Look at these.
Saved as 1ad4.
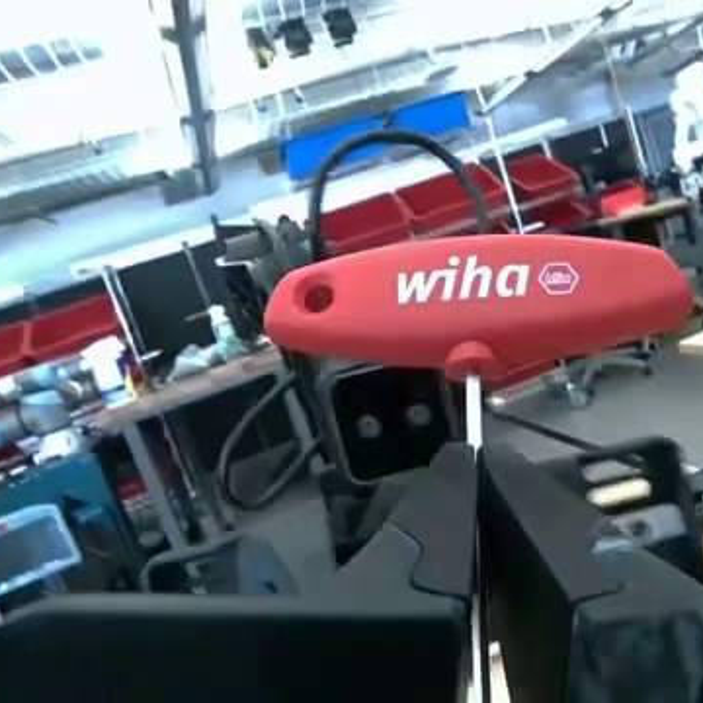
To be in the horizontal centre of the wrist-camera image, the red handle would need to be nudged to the left.
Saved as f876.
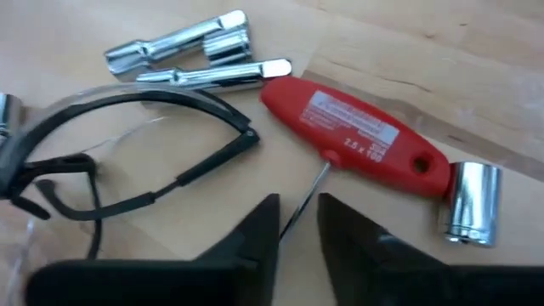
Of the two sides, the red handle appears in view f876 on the right.
